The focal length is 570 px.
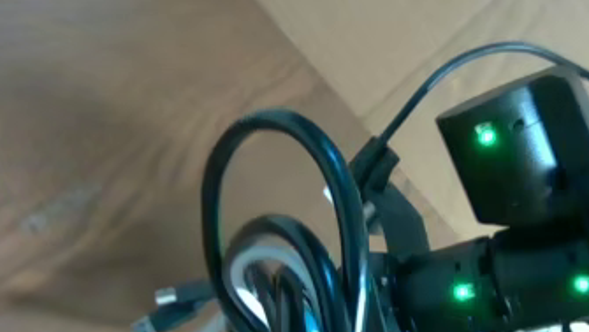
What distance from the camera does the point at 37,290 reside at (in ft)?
1.363

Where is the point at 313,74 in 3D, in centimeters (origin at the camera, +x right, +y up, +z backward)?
(3.1, 13.6, -87.9)

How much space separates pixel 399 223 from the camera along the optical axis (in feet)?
1.097

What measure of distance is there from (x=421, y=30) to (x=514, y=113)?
0.574 metres

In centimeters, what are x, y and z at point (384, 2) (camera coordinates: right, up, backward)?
(12.7, 22.6, -81.7)

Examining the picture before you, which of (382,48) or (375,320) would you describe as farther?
(382,48)

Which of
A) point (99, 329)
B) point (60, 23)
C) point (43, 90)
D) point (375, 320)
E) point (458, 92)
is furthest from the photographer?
point (458, 92)

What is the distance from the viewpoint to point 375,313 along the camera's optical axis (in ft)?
0.953

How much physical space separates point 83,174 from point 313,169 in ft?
1.020

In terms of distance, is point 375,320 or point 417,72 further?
point 417,72

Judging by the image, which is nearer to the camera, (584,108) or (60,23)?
(584,108)

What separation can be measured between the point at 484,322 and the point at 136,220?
32.9 cm

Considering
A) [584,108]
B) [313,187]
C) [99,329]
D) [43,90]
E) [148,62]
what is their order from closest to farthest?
[584,108]
[99,329]
[43,90]
[148,62]
[313,187]

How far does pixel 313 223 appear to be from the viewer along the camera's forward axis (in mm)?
670

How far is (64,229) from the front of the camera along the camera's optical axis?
45.9 centimetres

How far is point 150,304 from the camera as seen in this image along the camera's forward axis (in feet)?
1.532

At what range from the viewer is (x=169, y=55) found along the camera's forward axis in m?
0.677

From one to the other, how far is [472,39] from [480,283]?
1.863ft

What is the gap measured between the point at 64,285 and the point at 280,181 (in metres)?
0.300

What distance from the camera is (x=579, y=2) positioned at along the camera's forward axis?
712 mm

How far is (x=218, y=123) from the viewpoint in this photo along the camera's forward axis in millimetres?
661

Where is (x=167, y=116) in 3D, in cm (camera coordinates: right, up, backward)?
(-13.1, 5.0, -61.4)

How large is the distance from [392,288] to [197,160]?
1.129 ft
